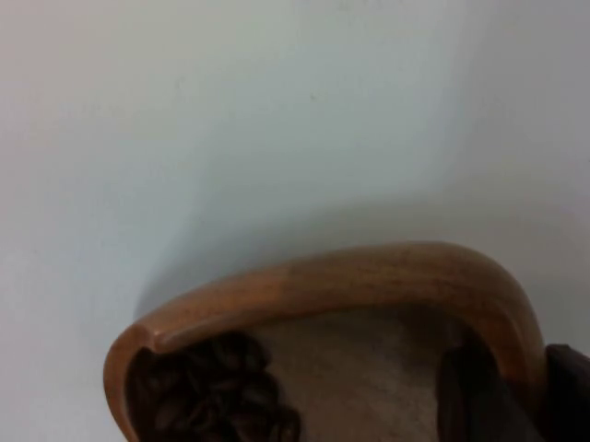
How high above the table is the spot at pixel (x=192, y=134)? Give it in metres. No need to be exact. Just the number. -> 0.00
